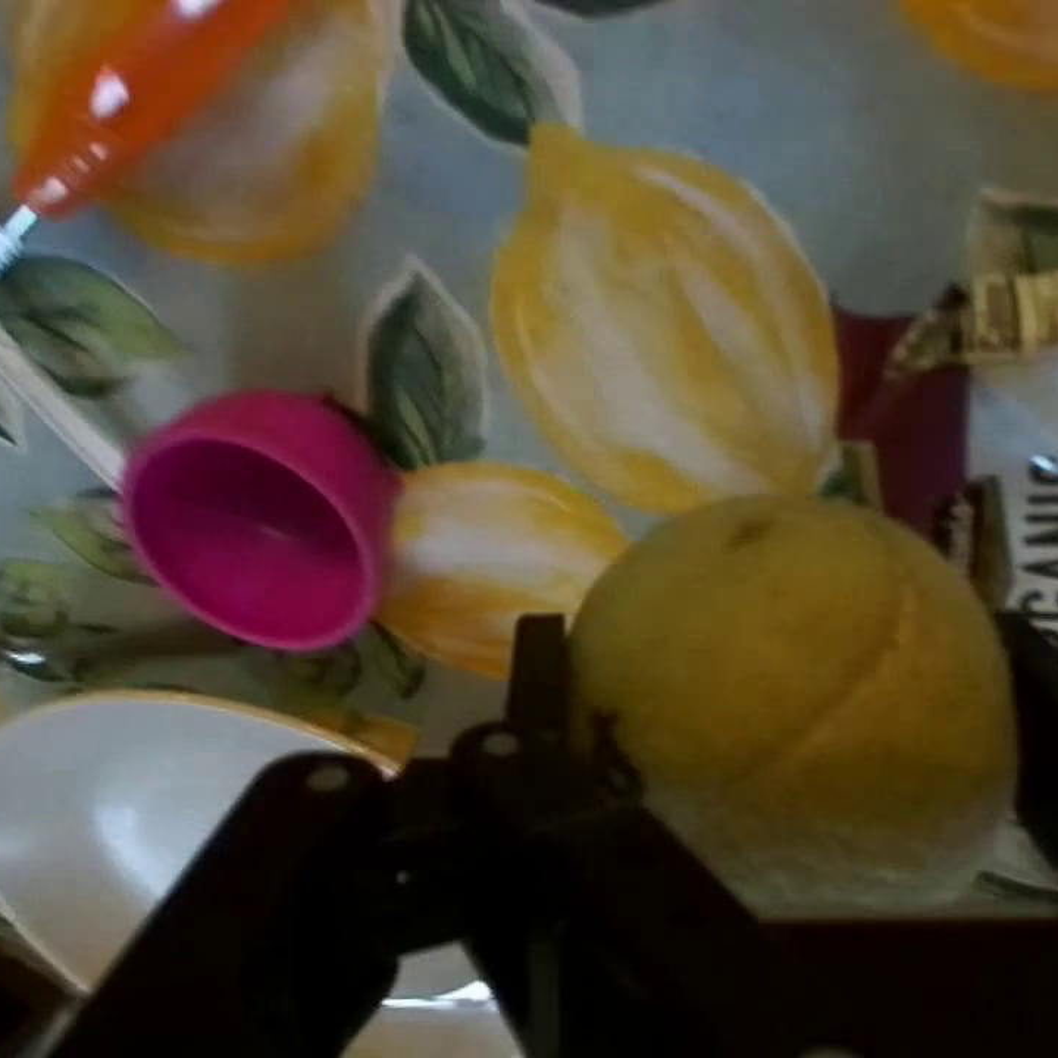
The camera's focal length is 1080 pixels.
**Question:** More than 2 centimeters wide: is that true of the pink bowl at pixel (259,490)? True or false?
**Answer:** true

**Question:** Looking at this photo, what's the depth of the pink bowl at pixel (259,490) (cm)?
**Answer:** 25.5 centimeters

